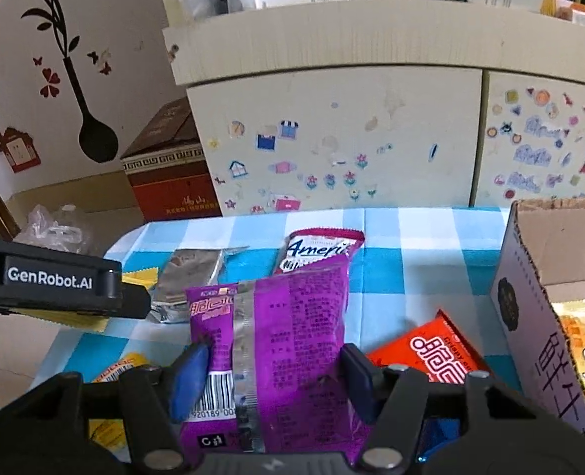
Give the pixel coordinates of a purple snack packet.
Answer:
(292, 321)

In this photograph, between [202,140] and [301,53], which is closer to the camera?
[301,53]

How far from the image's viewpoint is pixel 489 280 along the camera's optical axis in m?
0.274

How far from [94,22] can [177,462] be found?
94.0 cm

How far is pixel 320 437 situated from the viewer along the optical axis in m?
0.116

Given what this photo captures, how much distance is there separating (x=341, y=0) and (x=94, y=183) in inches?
37.20

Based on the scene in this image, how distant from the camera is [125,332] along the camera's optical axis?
286mm

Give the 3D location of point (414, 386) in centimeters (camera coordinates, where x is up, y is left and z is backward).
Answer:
(-3.6, -3.1, -8.3)

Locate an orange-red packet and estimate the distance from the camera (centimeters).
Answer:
[432, 351], 20.2 centimeters

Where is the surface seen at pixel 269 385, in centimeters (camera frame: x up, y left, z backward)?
(-5.2, 0.8, -12.5)

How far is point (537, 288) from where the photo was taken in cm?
18.1

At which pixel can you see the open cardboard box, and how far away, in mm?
[527, 326], 194 mm

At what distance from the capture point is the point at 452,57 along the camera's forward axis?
0.865 ft

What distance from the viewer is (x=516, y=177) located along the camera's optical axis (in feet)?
1.054

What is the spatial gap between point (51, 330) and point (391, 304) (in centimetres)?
73.4

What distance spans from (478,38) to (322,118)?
0.514 feet

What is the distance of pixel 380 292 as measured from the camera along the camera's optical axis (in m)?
0.281

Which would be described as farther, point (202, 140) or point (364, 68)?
point (202, 140)

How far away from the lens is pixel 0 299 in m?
0.080

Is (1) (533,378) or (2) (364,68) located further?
(2) (364,68)
